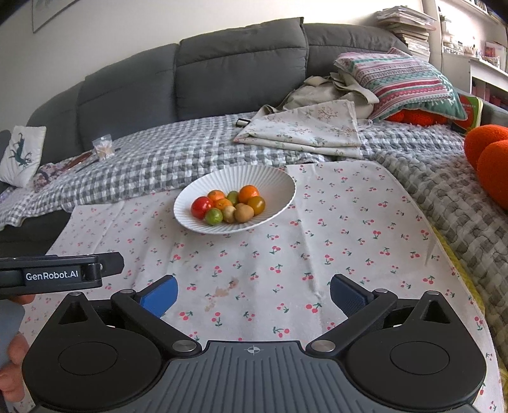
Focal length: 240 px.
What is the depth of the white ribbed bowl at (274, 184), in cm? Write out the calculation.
Actual size: about 21.3 cm
Edge pixels: (176, 218), (293, 179)
Apparent size = sqrt((293 - 176)^2 + (218 - 179)^2) = 123 px
Distance = focal length * actual size / apparent size = 240 * 21.3 / 123 = 41.6 cm
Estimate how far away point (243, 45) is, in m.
0.810
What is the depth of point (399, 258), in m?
0.276
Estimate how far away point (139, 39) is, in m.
0.913
